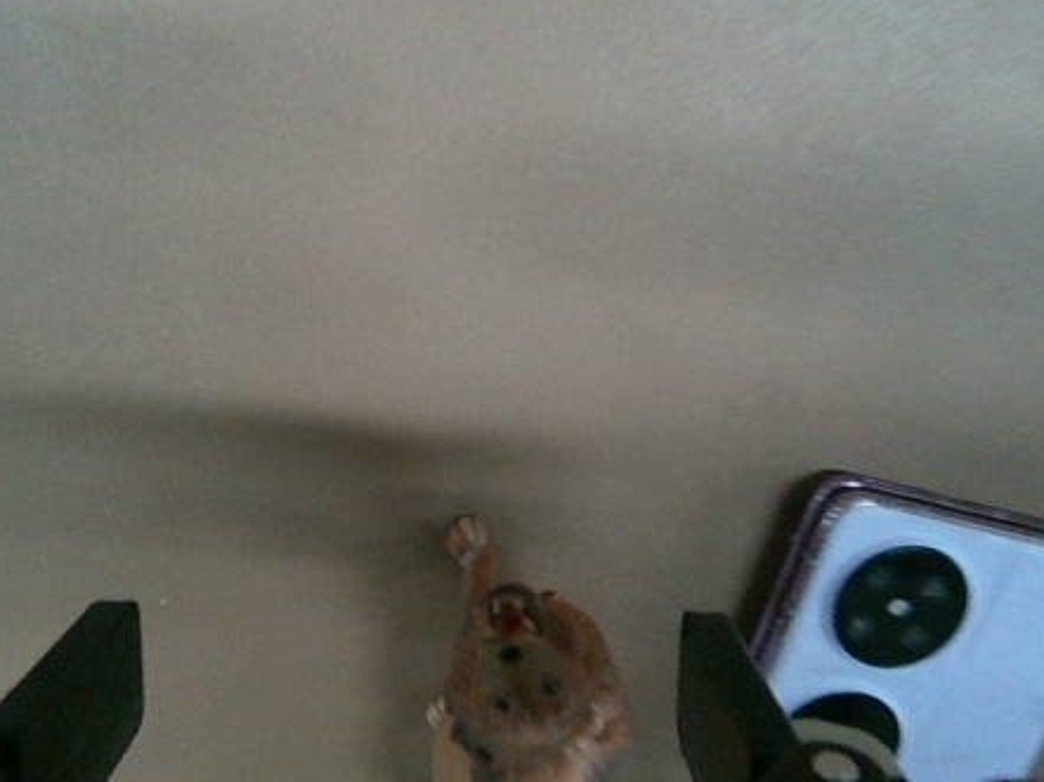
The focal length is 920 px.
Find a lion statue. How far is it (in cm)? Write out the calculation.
Location: (516, 721)
Opposite edges: (440, 696), (624, 702)
Size in pixels = sqrt((624 - 440)**2 + (702 - 696)**2) = 184 px
Actual size ~ 3.3 cm
Depth = focal length * actual size / size in pixels = 920 * 3.3 / 184 = 16.5 cm
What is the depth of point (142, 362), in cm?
20.1
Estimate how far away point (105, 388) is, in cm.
20.3
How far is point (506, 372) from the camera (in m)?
0.20
